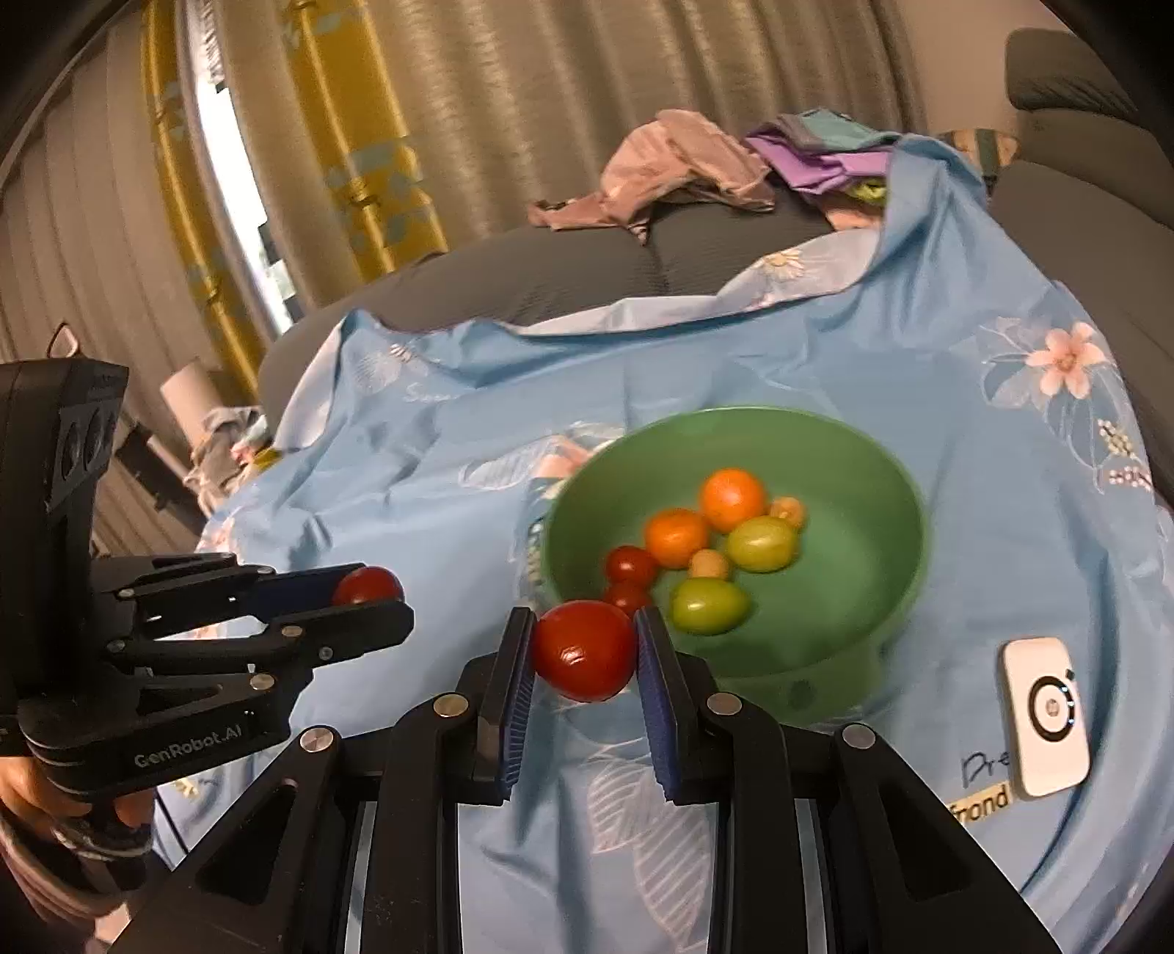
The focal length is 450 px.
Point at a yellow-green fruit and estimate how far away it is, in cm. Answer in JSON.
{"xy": [764, 544], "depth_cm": 25.9}
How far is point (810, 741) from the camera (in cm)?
6.7
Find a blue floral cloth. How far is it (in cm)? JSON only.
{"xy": [442, 445], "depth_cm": 51.8}
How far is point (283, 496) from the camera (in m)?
0.535
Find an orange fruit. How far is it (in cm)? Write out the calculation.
Position in the image: (731, 494)
Edge pixels: (701, 512), (760, 482)
Apparent span = √((760 − 701)² + (512 − 482)²) = 66 px
Actual span ≈ 4.5 cm
Distance = focal length × actual span / apparent span = 450 × 4.5 / 66 = 30.7 cm
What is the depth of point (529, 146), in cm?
80.9
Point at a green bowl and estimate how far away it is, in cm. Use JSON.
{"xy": [845, 591], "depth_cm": 23.7}
